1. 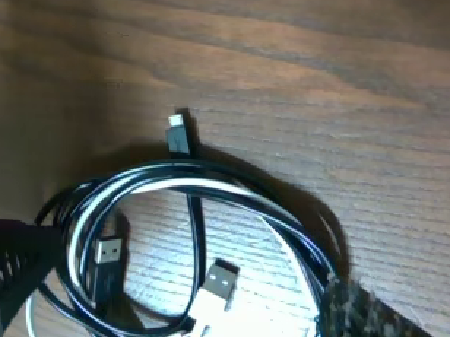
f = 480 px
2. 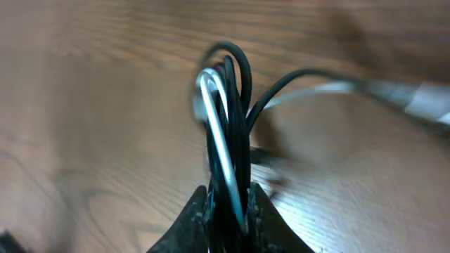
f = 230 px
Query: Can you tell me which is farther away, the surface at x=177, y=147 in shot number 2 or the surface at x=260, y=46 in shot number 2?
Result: surface at x=177, y=147 in shot number 2
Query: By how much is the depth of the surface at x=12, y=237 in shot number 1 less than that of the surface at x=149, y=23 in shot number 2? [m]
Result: 0.123
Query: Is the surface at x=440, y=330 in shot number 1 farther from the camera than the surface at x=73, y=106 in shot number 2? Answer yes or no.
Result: no
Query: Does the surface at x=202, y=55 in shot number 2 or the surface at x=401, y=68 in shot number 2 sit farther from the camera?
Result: surface at x=202, y=55 in shot number 2
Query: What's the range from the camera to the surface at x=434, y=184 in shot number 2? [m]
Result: 0.163
